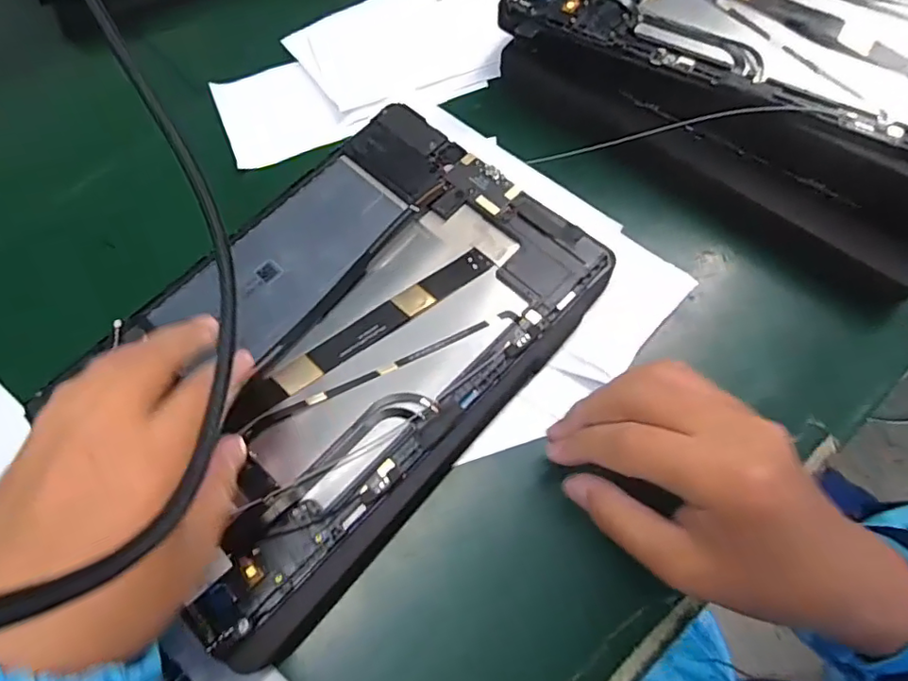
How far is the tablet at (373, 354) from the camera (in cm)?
26.7
